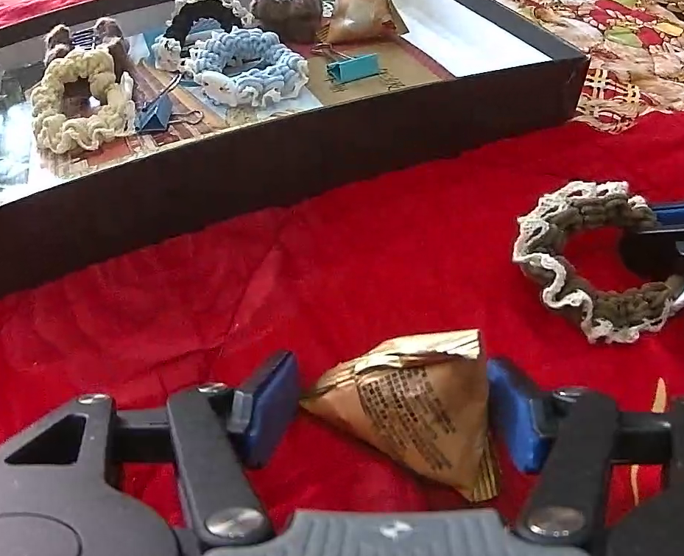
Question: Is distance camera to pixel [355, 423] smaller than 80 millimetres?
Answer: No

Question: Kindly provide the distance between pixel [82, 147] and pixel [509, 346]. Report lengths in millimetres. Answer in a sentence.
Answer: As the crow flies, pixel [82, 147] to pixel [509, 346] is 221 millimetres.

Question: How far does the camera sit from pixel [113, 195]? Report lengths in millimetres. Answer in a sentence.
Answer: Pixel [113, 195] is at a depth of 190 millimetres.

Question: between pixel [674, 224] and pixel [673, 57] which is further from camera
Answer in a sentence.
Answer: Between pixel [674, 224] and pixel [673, 57], the greater distance from the camera belongs to pixel [673, 57].

Question: At what distance from the camera does pixel [509, 346] appear? Report lengths in millimetres. Answer in a sentence.
Answer: The camera is separated from pixel [509, 346] by 182 millimetres.

